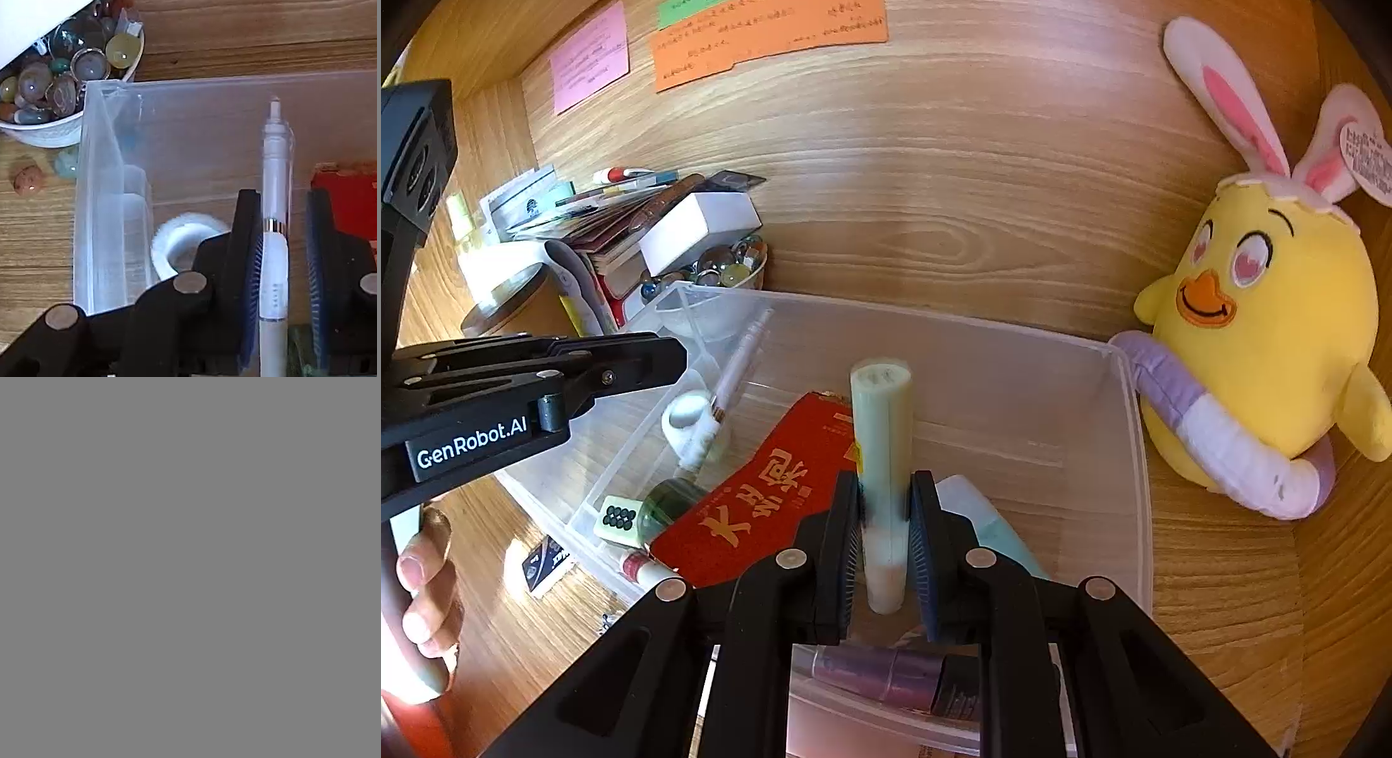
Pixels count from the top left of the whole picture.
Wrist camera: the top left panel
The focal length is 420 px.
Range to the white box at (35, 2) in inches?
6.9

how far apart point (304, 356) and the white tape roll at (178, 242)
Give it in inches.
2.8

Give the 3D distance separating point (364, 255) and the white box at (35, 2). Give it in inches.
6.8

What's the camera's distance to the white tape roll at (178, 242) in inches?
7.3

What's the camera's distance to point (182, 358) in inches?
2.9

Give an estimate of the distance between point (112, 159) and point (328, 173). Give it in inches.
4.0

How far is point (364, 255) from where the picture was taken in inches?
3.5

From the camera's viewpoint, is point (273, 15) closer in than point (112, 159)?
No.

